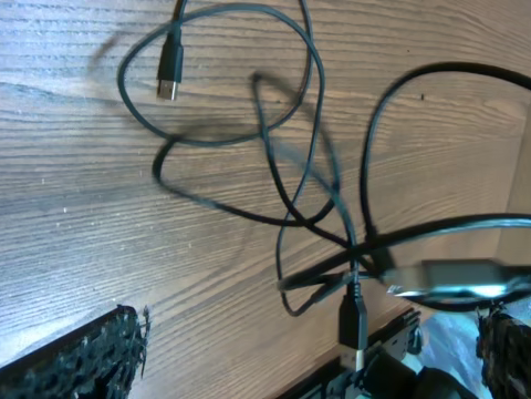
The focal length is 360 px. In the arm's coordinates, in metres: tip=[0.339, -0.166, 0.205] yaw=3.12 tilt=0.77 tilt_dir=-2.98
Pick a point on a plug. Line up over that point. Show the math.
Plug: at (172, 54)
Where the gripper would land: (93, 172)
Error right in the picture ≈ 0.058 m
Error up in the picture ≈ 0.077 m
Picture right, in the arm's axes = (cos(yaw), sin(yaw)) = (cos(3.12), sin(3.12)) = (-1.000, 0.022)
Picture up, in the arm's axes = (-sin(yaw), cos(yaw)) = (-0.022, -1.000)
Move = error right · picture right + error up · picture up = 0.058 · (-1.000, 0.022) + 0.077 · (-0.022, -1.000) = (-0.060, -0.076) m
Target = tip + move = (0.339, -0.166) + (-0.060, -0.076) = (0.279, -0.242) m
Distance to move = √((-0.060)² + (-0.076)²) = 0.097 m
Lined up before moving (within 0.02 m)? 0.097 ≥ 0.02, so no
